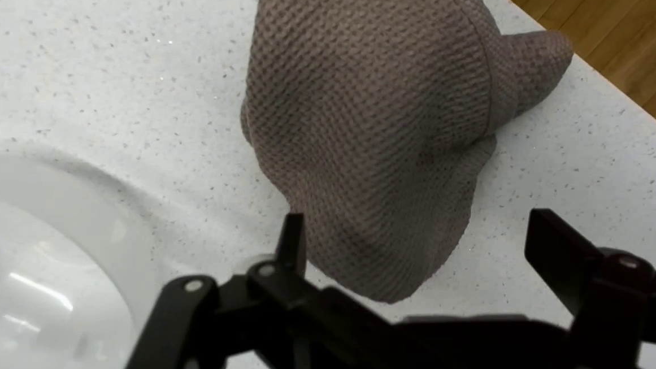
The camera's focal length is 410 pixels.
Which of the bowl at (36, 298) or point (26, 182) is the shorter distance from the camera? point (26, 182)
